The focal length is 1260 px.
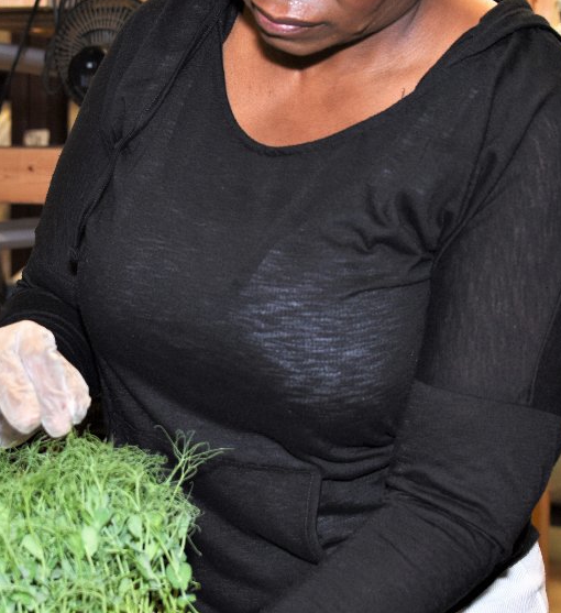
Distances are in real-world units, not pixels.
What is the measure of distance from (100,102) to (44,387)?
0.99ft

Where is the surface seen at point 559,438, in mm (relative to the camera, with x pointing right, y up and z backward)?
(226, -107, -1059)

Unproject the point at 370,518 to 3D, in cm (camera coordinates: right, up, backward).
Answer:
(7, -17, -106)

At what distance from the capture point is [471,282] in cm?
106

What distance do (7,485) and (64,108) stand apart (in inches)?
180

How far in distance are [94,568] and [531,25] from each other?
0.60m

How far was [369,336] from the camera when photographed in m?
1.10

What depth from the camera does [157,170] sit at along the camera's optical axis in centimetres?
120

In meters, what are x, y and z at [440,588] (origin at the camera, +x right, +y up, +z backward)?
(0.13, -0.23, -1.04)

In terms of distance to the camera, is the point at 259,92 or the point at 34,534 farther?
the point at 259,92

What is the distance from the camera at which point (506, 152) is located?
107cm

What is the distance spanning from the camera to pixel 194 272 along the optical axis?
1.13m

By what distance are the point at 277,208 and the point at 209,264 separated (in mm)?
79

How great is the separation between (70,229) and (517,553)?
1.77 feet

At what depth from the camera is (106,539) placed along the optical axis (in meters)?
1.06

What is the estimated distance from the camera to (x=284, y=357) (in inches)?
43.3

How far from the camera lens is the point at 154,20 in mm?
1293

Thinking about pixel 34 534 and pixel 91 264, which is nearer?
pixel 34 534

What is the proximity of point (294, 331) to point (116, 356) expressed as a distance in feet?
0.67

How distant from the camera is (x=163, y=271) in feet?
3.76
